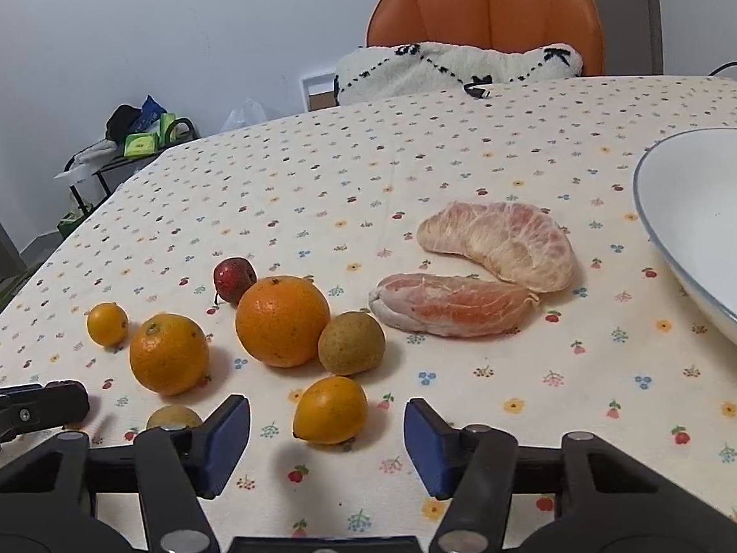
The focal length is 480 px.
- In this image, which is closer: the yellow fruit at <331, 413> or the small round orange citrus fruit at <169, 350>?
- The yellow fruit.
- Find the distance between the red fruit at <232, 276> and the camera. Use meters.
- 0.252 meters.
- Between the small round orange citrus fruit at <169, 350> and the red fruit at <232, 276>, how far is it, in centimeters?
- 6.3 centimeters.
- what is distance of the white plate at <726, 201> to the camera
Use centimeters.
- 19.5 centimeters.
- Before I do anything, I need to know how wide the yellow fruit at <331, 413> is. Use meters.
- 0.026 meters.
